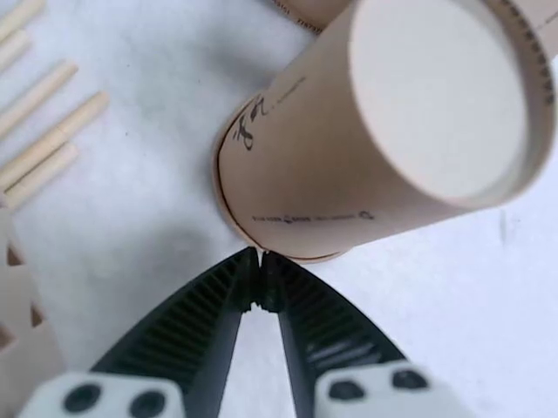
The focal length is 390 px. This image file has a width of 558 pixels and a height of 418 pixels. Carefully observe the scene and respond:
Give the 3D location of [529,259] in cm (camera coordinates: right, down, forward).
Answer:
(11.1, 2.3, 18.2)

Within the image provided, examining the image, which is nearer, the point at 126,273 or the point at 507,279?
the point at 126,273

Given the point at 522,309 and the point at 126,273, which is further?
the point at 522,309

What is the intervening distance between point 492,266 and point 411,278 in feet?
0.143

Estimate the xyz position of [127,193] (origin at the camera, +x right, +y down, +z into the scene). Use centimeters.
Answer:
(-5.3, -0.5, 13.1)

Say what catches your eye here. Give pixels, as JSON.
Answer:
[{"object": "base-up cup", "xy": [392, 149]}]

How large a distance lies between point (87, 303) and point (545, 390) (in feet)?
0.616

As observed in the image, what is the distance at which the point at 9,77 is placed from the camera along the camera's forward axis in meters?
0.129

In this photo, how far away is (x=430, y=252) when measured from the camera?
0.542 ft

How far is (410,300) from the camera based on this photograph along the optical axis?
15.9 cm

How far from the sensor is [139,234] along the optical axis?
13.1cm

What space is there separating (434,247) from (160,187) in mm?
112

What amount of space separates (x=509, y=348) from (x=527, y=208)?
65 millimetres

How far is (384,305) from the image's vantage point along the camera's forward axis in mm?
155

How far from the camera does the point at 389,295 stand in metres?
0.156

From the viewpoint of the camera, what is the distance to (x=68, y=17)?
0.139 m

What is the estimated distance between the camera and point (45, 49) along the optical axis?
13.4 cm
